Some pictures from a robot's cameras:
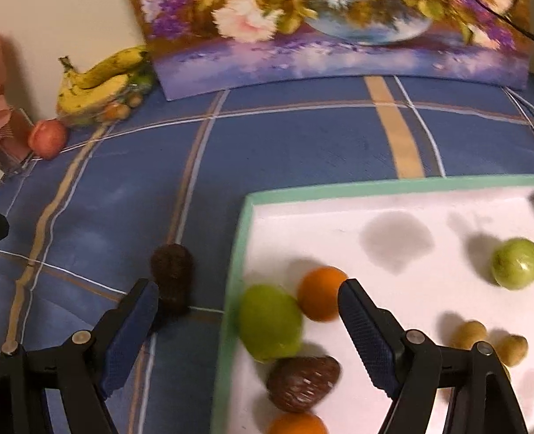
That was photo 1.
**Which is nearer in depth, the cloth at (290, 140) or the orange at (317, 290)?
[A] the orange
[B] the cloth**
[A] the orange

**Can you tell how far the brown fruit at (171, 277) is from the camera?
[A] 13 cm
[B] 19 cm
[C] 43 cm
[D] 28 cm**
[B] 19 cm

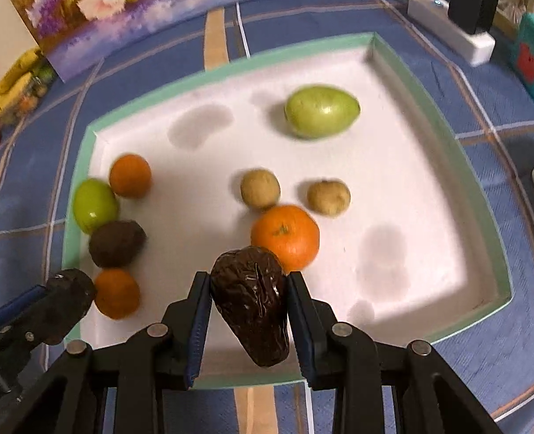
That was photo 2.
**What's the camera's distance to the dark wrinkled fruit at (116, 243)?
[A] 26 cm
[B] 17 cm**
[B] 17 cm

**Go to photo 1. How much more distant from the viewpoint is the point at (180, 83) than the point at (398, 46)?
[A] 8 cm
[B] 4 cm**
[A] 8 cm

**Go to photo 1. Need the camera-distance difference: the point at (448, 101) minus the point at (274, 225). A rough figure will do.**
4 cm

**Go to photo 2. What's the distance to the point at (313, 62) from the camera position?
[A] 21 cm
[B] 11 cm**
[A] 21 cm

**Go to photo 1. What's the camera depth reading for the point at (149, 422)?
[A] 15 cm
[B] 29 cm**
[A] 15 cm

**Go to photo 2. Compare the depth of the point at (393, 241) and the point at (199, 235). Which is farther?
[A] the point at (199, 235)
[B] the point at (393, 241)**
[A] the point at (199, 235)

